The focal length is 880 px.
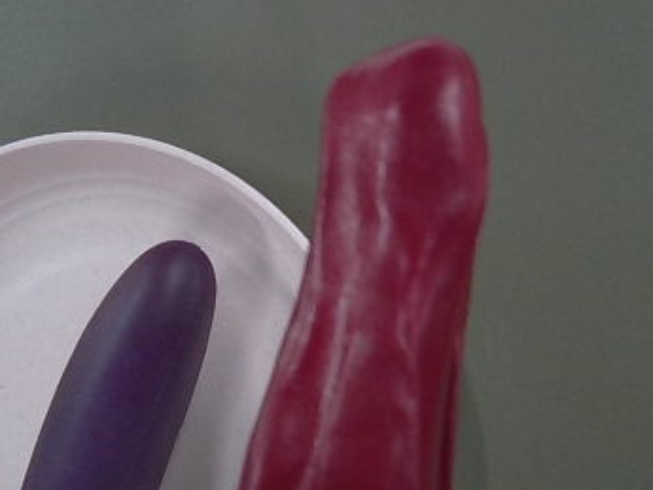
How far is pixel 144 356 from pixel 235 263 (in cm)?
4.6

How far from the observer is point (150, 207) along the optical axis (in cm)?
29.7

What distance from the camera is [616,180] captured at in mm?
275

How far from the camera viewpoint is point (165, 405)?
27.3 centimetres

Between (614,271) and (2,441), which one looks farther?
(2,441)

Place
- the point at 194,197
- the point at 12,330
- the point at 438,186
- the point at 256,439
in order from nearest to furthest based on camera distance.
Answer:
the point at 256,439 < the point at 438,186 < the point at 194,197 < the point at 12,330

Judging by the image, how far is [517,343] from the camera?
0.923ft

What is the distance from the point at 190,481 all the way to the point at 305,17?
0.162 meters

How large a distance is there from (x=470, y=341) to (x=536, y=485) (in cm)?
4.8

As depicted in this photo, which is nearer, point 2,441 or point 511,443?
point 511,443

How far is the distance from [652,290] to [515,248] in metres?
0.042

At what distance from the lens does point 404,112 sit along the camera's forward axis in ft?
0.675

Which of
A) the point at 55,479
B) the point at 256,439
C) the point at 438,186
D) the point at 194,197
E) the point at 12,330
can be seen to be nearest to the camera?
the point at 256,439

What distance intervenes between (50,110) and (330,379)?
203 millimetres

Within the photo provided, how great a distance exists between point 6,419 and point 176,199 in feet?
0.339

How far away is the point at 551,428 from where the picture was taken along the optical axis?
0.280 m

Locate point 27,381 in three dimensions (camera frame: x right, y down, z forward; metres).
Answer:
(-0.107, 0.049, 0.311)

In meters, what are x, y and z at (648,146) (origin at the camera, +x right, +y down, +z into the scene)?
(0.098, -0.030, 0.273)

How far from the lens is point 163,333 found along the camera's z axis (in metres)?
0.269

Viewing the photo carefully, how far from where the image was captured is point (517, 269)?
28.1cm

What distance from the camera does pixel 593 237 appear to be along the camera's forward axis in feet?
0.908

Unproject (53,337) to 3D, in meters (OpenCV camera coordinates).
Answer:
(-0.097, 0.033, 0.309)

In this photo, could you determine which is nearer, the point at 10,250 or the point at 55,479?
the point at 55,479
